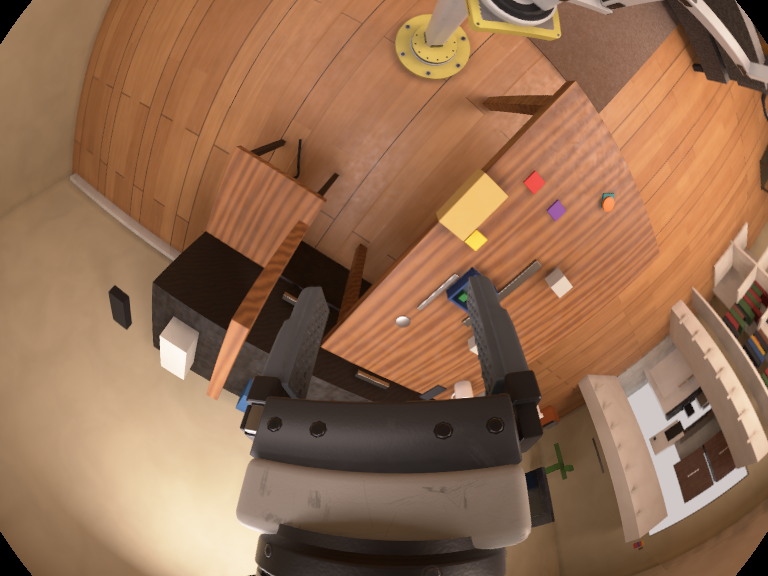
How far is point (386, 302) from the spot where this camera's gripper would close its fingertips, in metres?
0.780

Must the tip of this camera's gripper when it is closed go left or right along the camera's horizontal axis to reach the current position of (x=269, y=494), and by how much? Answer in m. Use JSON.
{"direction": "left", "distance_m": 0.032}

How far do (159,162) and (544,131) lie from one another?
2.137m

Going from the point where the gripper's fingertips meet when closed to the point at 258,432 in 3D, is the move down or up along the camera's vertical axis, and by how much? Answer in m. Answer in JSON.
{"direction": "down", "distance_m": 0.036}

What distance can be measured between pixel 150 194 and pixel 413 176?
6.204ft

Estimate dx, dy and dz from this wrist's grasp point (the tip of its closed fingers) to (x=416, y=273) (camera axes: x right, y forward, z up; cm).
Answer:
(9.4, 70.4, 4.7)

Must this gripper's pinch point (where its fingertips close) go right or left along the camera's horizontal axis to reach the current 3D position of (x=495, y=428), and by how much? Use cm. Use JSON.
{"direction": "right", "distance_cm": 2.2}

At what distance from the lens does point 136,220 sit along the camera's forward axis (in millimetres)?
1547

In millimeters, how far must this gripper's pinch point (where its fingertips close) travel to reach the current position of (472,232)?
674

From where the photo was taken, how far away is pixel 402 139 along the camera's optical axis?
1272 millimetres

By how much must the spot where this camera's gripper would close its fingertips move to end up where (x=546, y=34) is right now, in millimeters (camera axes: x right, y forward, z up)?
(260, 121, 417)

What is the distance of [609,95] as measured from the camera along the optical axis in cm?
91.9

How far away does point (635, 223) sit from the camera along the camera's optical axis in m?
0.654

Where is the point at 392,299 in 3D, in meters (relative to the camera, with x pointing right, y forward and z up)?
(0.028, 0.900, -0.038)

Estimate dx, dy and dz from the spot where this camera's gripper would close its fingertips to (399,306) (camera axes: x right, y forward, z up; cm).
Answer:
(4.7, 78.7, -5.9)

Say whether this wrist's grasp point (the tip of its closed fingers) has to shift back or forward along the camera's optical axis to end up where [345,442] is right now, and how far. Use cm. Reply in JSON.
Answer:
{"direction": "back", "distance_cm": 7.1}

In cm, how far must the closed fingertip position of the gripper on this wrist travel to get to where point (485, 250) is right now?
71.6

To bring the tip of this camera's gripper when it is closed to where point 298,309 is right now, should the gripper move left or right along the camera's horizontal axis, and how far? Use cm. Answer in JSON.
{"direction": "left", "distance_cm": 4.3}

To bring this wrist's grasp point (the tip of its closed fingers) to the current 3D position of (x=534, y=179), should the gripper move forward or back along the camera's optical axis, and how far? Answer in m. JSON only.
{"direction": "forward", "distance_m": 0.490}

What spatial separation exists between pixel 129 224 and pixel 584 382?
15.833 ft
